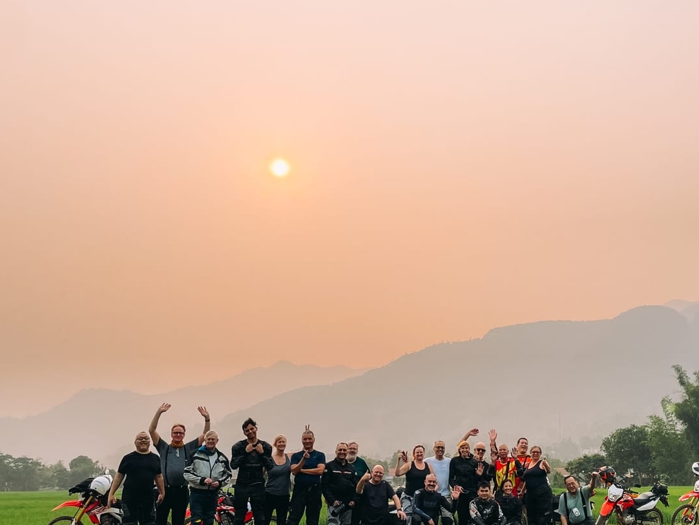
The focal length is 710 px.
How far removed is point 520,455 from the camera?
13121 millimetres

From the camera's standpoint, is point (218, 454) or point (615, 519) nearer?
point (218, 454)

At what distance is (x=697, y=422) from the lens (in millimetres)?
57950

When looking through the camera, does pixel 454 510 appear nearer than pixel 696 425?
Yes

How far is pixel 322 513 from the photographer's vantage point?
74.6 ft

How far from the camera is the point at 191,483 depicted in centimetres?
1150

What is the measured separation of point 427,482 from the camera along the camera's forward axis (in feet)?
40.8

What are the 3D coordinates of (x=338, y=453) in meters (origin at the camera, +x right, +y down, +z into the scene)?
(-0.16, 3.34, 12.26)

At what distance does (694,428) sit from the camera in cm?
5805

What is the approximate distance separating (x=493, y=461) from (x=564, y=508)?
1638 mm

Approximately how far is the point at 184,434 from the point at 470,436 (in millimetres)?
5000

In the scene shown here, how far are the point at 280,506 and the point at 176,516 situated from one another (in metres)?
1.66

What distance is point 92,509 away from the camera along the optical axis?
13.3 metres

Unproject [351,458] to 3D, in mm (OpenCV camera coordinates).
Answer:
(54, 3573, 12755)

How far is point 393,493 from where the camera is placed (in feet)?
41.7

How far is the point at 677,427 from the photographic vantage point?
2616 inches

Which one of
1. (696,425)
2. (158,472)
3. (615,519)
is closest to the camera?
(158,472)

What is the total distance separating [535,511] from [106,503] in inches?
309

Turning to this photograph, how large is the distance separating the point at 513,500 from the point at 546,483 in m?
0.69

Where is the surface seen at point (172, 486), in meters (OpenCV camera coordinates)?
(-2.82, 3.67, 11.82)

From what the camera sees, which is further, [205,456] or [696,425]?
[696,425]

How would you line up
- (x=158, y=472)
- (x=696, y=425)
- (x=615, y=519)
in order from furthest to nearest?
(x=696, y=425)
(x=615, y=519)
(x=158, y=472)

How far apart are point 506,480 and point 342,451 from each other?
3.28m
